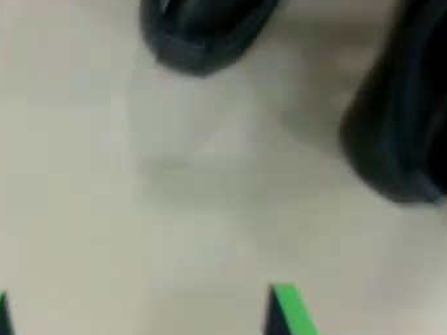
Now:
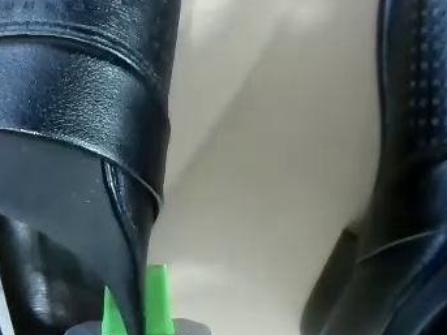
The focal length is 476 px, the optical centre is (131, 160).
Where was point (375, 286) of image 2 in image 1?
[400, 32]
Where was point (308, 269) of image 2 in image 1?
[352, 81]
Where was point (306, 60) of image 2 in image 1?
out of view
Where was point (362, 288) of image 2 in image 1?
[392, 43]
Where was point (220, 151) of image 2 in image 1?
out of view
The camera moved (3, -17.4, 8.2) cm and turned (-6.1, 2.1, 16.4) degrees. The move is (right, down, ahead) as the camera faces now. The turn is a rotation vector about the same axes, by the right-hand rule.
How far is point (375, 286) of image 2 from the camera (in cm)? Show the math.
In image 1: (400, 32)
Lens distortion: too large to triangulate
Estimated depth ≈ 14.0 cm
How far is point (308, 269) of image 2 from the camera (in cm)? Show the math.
In image 1: (352, 81)
Lens distortion: too large to triangulate
Estimated depth ≈ 21.0 cm
